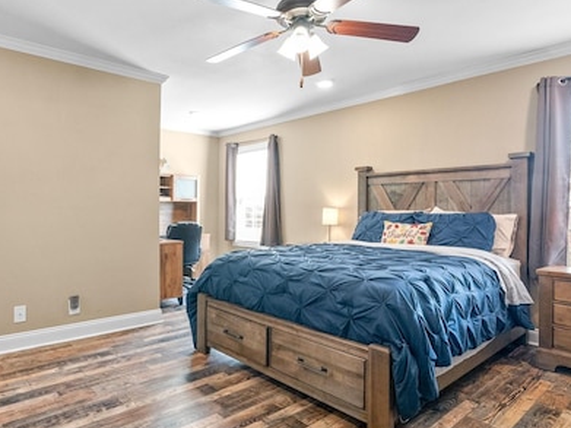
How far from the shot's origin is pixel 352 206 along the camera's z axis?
4.97 meters

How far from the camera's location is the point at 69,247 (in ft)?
10.7

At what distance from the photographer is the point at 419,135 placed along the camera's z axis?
434cm

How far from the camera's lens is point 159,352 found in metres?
3.05

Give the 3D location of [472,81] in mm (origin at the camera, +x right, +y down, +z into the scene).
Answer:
(1703, -1241, 3987)

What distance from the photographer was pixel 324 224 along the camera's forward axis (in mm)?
5042

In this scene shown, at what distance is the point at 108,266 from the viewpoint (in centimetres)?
351

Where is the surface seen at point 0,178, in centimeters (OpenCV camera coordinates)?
(-216, -27, 286)

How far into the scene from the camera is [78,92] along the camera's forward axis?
10.7 feet

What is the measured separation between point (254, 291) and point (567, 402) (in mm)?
1905

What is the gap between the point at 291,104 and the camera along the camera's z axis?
5.12m

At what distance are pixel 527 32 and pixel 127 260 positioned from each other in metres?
3.70

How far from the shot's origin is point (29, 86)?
9.84 feet

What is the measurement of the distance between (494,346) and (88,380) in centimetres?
279

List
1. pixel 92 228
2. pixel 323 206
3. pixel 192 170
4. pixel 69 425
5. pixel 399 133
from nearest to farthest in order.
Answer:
pixel 69 425 → pixel 92 228 → pixel 399 133 → pixel 323 206 → pixel 192 170

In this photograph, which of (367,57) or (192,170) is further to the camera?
(192,170)

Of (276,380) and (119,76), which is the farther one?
(119,76)

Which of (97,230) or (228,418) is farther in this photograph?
(97,230)

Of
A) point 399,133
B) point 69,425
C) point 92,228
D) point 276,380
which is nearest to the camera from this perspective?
point 69,425

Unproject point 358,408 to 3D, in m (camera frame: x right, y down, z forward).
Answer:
(0.35, 0.97, 2.13)

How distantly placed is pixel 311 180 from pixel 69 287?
3.22 m

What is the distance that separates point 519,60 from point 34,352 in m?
4.59

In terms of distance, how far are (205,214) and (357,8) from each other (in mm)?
4612
